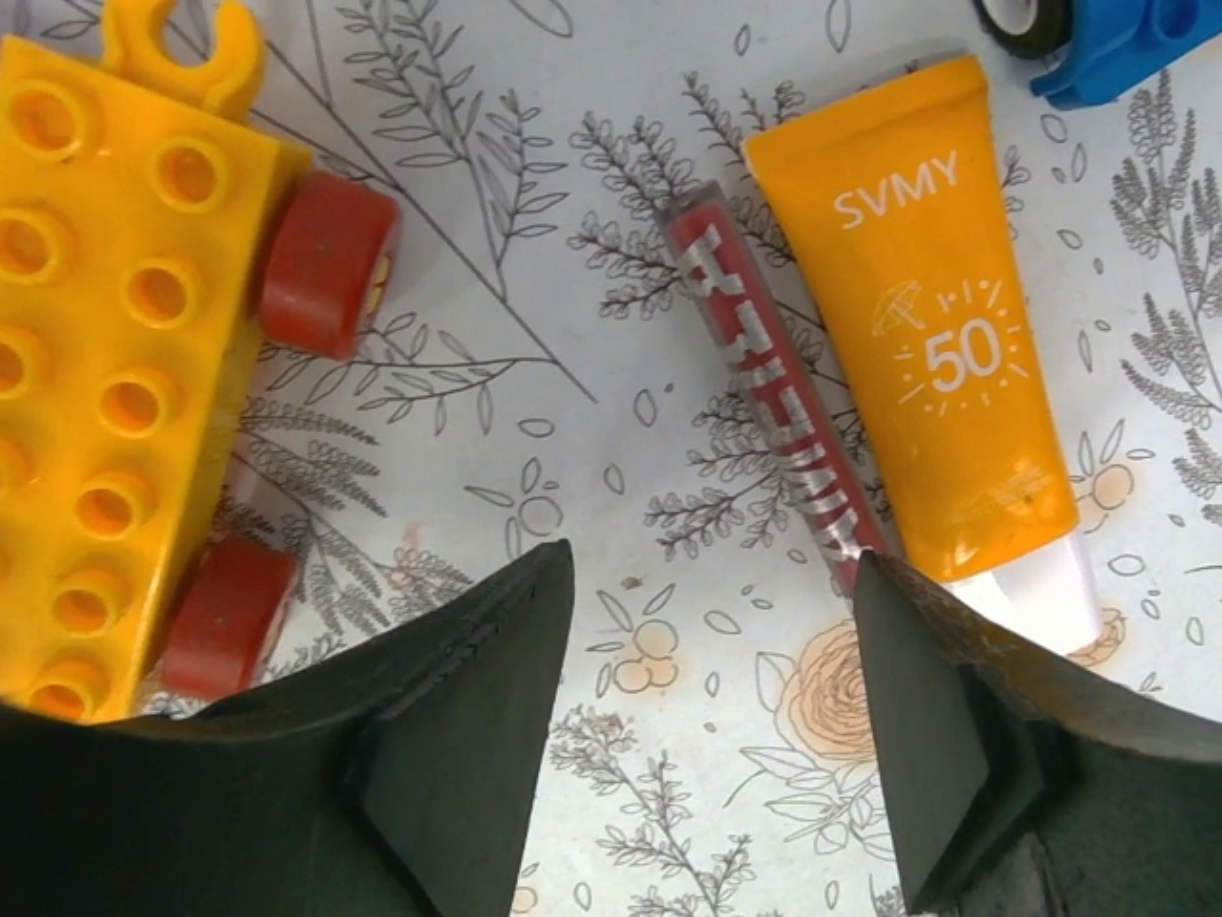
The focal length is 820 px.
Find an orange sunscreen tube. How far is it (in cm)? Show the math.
Location: (873, 170)
Edge pixels: (857, 96), (1039, 547)
Span in the image = √((1039 − 857)² + (547 − 96)²) = 486 px
Actual span ≈ 8.9 cm
Distance = focal length × actual span / span in the image = 820 × 8.9 / 486 = 15.0 cm
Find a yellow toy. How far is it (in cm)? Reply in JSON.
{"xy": [165, 237], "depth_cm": 10.7}
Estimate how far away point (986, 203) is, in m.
0.141
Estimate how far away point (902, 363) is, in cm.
14.7
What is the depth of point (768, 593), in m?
0.175
